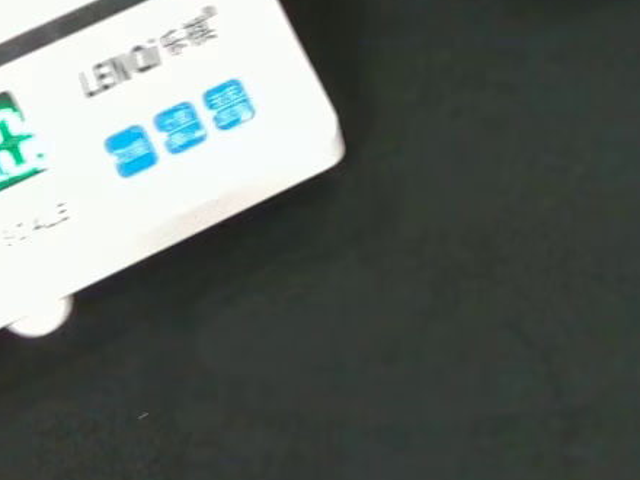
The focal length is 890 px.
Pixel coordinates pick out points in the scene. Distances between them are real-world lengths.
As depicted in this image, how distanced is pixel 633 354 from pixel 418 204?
0.077 m

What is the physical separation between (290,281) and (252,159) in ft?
0.134

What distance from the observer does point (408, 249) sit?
10.79 inches

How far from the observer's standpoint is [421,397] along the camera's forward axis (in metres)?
0.268

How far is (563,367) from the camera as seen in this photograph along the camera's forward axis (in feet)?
0.877

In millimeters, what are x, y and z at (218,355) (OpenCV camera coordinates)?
(-31, 35, 273)

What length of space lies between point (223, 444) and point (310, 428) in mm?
27

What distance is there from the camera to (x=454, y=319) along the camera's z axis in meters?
0.271

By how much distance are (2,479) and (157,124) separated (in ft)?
0.381

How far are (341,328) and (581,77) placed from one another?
109mm

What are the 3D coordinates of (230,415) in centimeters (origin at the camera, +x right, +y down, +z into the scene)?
(-2.7, 5.3, 27.0)

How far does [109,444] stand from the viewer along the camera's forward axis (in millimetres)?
271

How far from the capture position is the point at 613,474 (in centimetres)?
26.3

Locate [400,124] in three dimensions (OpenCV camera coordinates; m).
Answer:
(0.026, -0.037, 0.279)

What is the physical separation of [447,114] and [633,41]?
6.3cm

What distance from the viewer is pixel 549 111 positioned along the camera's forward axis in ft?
0.911

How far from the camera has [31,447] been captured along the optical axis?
0.893ft

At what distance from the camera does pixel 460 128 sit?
27.8 centimetres
